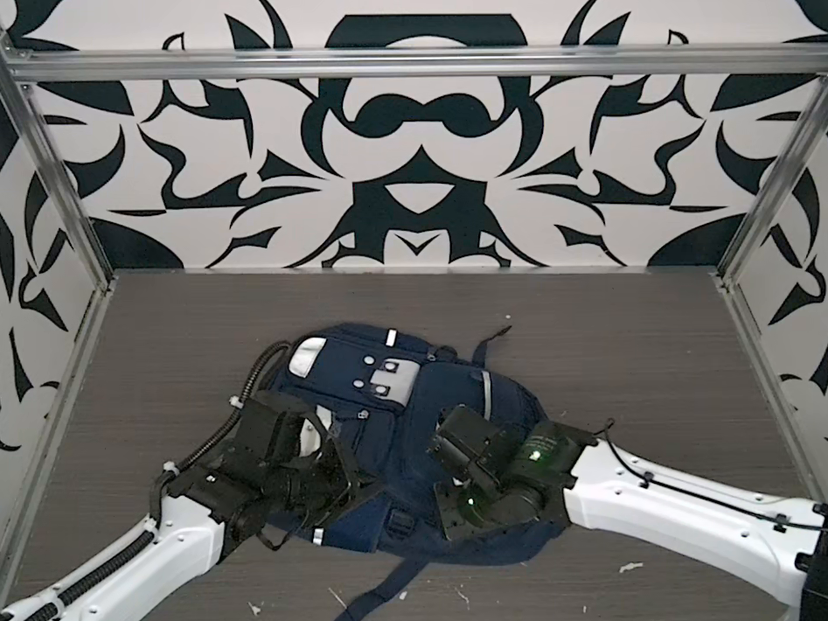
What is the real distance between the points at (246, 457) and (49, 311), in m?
0.653
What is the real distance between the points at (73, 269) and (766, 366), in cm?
127.3
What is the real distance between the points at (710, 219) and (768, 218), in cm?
9.3
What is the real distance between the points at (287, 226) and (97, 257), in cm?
36.2
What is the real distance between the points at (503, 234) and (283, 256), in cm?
41.8
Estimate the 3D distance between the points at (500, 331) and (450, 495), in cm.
45.8
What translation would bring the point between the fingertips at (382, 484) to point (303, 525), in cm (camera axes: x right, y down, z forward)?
-9.1, 3.5, -5.4
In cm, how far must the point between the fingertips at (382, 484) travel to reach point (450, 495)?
11.5
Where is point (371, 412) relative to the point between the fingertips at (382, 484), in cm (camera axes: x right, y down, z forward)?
-1.7, -8.0, 9.4
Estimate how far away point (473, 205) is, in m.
1.182
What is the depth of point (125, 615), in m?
0.499
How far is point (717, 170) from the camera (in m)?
1.136
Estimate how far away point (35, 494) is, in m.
1.011
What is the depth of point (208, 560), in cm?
58.0
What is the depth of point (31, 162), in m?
1.062
